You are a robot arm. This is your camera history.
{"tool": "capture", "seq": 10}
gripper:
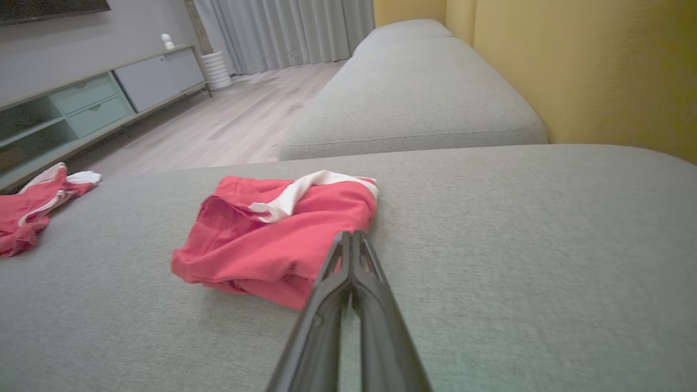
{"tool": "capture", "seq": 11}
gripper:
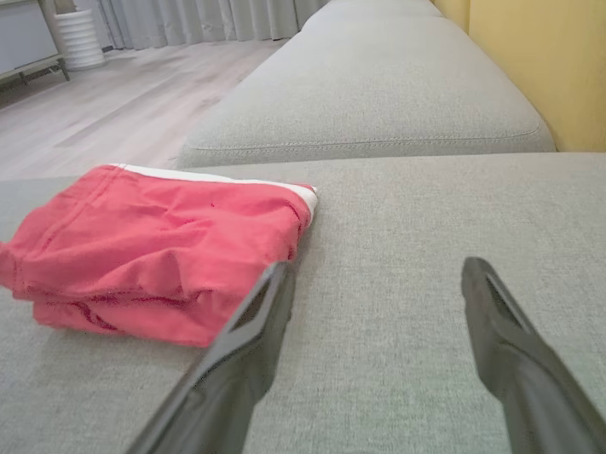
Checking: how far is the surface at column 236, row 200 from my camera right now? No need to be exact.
Somewhere near 282mm.

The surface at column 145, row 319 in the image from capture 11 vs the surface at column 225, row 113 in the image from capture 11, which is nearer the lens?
The surface at column 145, row 319 in the image from capture 11 is nearer.

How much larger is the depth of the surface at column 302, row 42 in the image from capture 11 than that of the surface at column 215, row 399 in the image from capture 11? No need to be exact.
By about 1061mm.

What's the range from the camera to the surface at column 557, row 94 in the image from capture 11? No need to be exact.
Maybe 576mm.

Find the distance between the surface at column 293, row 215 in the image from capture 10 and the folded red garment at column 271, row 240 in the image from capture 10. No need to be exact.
26mm or so.

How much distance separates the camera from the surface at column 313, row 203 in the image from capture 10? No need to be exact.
The camera is 232mm from the surface at column 313, row 203 in the image from capture 10.

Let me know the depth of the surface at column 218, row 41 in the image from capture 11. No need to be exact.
Looks like 3765mm.

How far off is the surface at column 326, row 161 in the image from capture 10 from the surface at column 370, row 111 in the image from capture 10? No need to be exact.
roughly 255mm

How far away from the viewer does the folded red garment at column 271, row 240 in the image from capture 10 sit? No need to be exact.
Roughly 197mm from the viewpoint.

